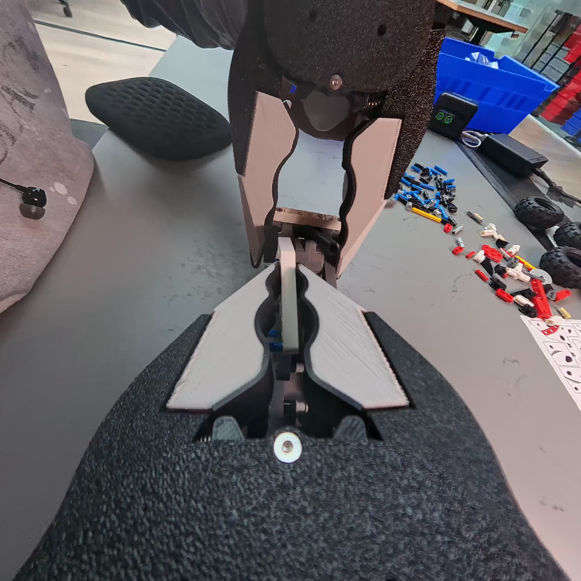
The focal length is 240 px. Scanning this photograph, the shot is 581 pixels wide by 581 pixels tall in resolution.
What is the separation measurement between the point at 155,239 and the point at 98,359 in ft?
0.359

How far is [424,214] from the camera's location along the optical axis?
32.2 cm

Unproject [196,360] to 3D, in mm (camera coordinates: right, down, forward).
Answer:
(-29, 22, 76)

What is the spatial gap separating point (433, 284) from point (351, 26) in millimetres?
223

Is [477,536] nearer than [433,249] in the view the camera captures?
Yes

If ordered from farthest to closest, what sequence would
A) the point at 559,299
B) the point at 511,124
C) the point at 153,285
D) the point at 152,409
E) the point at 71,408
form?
the point at 511,124, the point at 559,299, the point at 153,285, the point at 71,408, the point at 152,409

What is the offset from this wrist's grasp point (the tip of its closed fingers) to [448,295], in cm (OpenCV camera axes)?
(16.3, 1.9, 9.9)

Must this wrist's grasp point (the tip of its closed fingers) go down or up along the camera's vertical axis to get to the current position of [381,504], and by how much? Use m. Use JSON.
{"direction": "down", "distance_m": 0.053}

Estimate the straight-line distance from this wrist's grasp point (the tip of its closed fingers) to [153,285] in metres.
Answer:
0.118

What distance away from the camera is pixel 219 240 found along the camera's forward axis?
0.235 meters

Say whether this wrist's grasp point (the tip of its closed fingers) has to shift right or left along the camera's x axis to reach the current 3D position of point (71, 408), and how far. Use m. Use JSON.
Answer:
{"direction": "left", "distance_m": 0.127}

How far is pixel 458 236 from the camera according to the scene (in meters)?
0.315

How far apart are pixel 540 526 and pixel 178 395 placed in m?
0.238

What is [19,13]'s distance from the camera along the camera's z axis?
6.80 inches

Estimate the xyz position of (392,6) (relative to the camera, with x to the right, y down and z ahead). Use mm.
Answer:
(42, -118, 101)

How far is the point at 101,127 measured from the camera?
0.307 meters

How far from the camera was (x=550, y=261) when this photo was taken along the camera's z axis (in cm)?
29.3

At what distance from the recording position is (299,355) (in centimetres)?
13.9

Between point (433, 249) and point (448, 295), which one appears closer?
point (448, 295)

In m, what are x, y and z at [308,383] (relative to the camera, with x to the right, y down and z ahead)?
(0.005, 0.028, 0.073)

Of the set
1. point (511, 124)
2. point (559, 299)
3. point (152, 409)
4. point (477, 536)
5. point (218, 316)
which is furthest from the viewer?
point (511, 124)

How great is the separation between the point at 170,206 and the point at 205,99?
0.866 ft

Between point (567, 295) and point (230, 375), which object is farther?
point (567, 295)

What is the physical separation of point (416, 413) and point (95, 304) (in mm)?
211

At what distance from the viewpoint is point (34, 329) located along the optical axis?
0.161m

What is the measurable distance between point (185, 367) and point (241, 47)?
14.2 centimetres

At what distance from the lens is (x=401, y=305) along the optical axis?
0.232 metres
